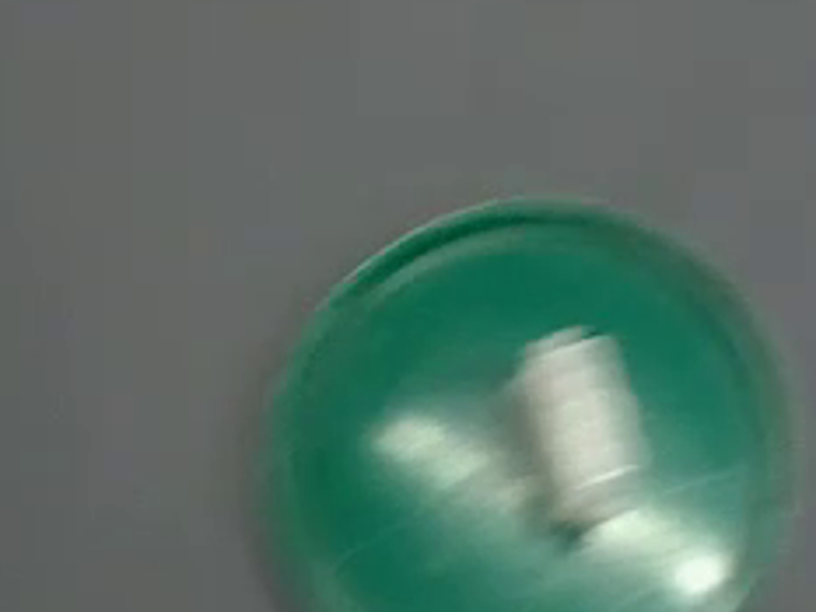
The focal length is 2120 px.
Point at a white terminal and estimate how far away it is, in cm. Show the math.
Position in the image: (586, 421)
Endpoints: (560, 335), (609, 514)
Size in pixels = √((609 − 560)² + (514 − 335)²) = 186 px
Physical size ≈ 3.2 cm
Distance = focal length × physical size ÷ size in pixels = 2120 × 3.2 ÷ 186 = 36.5 cm
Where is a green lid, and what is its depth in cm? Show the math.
Position in the image: (446, 557)
Endpoints: (274, 559), (770, 356)
Size in pixels = √((770 − 274)² + (559 − 356)²) = 536 px
Physical size ≈ 9.3 cm
Distance = focal length × physical size ÷ size in pixels = 2120 × 9.3 ÷ 536 = 36.8 cm
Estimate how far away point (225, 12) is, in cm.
38.9
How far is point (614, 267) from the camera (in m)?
0.379
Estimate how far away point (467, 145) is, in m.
0.385
